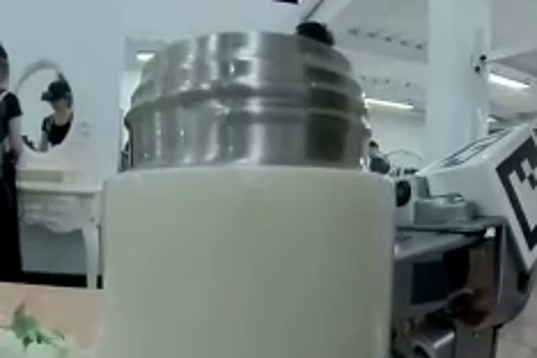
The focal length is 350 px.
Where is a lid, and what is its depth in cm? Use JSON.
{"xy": [216, 99], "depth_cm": 8.2}
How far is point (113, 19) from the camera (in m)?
2.230
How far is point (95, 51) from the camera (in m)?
2.205
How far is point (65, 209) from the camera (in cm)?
189.7
